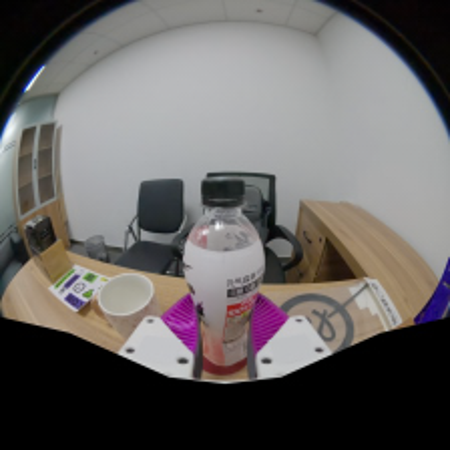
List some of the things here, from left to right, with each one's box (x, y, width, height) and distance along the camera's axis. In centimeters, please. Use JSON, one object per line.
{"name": "white cup", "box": [98, 273, 63, 65], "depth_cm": 24.2}
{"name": "black office chair", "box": [117, 179, 70, 96], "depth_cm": 120.6}
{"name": "black office chair", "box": [207, 173, 96, 110], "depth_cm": 88.3}
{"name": "wooden cabinet", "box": [287, 207, 69, 76], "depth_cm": 68.0}

